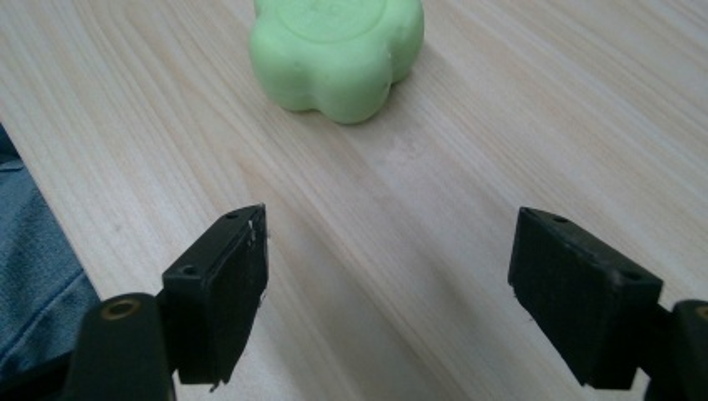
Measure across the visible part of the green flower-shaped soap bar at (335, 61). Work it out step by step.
Real size ≈ 5.9 cm
Edges: (252, 61), (413, 61)
Size in the image = 413 - 252 = 161 px
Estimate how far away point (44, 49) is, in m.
0.161
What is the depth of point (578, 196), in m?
0.140
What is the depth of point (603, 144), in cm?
14.6
